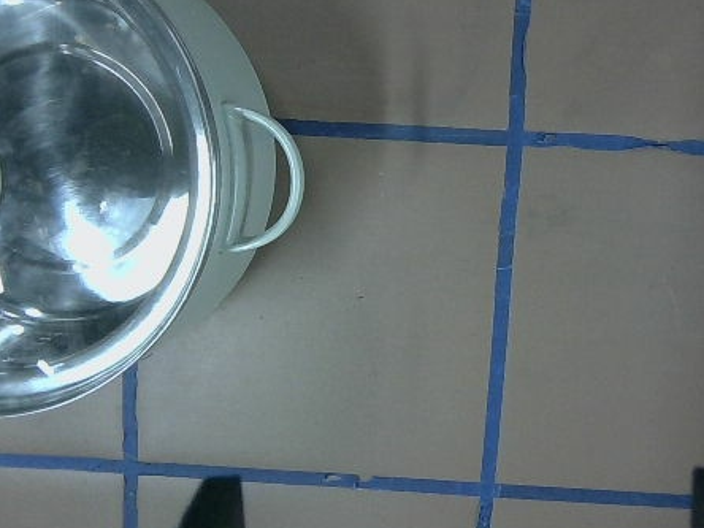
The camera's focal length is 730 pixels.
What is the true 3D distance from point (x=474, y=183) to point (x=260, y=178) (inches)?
Around 5.6 inches, point to point.
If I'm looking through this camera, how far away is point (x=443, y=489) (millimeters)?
Its depth is about 503 millimeters.
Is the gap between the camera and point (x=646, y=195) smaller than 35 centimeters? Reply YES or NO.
NO
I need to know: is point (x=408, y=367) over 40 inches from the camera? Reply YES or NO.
NO
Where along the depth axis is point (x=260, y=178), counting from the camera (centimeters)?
Approximately 39.9 centimeters.
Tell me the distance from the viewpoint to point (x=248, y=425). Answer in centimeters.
Roughly 50.9 centimeters.
